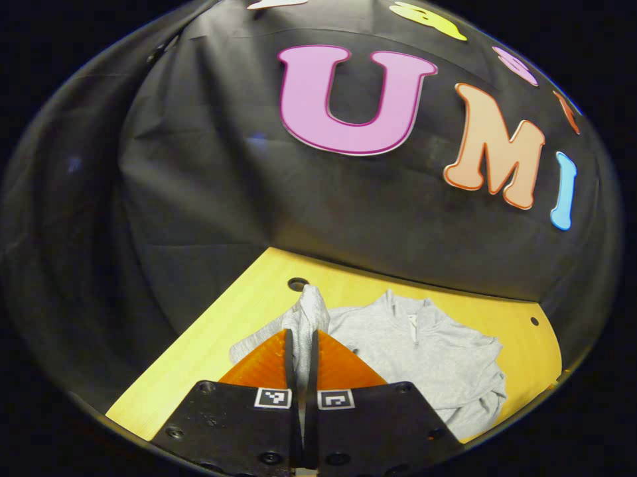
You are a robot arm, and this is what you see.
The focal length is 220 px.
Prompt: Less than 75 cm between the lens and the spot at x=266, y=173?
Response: Yes

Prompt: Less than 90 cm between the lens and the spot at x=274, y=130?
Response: Yes

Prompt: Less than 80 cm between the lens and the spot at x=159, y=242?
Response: Yes

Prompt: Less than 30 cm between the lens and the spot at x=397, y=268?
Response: No

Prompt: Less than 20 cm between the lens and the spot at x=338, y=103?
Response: No

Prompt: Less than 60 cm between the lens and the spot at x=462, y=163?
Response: Yes

